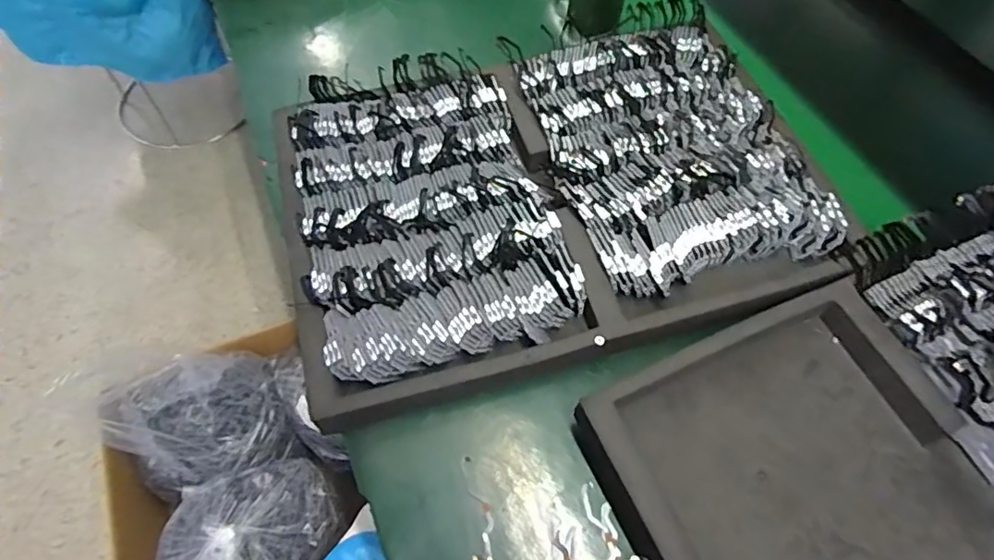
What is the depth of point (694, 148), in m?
0.448
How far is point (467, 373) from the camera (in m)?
0.430
